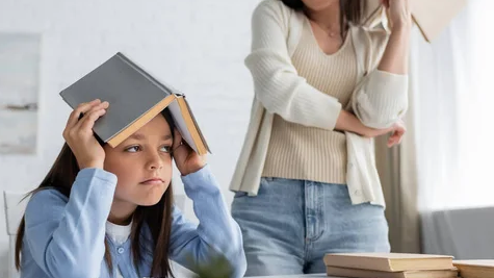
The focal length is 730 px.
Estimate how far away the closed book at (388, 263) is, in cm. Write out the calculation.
Opposite edges: (324, 262), (453, 262)
True size ≈ 23.5 cm
Size in the image = 453 − 324 = 129 px
Distance = focal length × true size ÷ size in the image = 730 × 23.5 ÷ 129 = 133.0 cm
